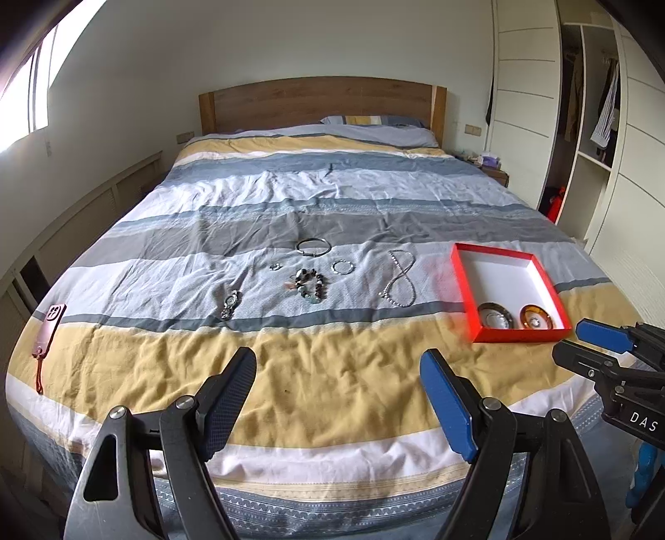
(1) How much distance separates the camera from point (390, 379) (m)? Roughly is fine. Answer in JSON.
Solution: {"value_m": 0.29}
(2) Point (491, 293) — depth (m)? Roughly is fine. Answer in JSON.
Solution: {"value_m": 0.41}
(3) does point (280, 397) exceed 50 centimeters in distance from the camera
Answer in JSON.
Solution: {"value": false}
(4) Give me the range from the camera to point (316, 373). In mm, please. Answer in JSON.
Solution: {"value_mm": 301}
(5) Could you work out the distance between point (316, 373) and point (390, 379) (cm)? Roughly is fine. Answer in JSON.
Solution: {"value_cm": 9}
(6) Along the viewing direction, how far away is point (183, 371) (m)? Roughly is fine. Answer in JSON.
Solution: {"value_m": 0.29}
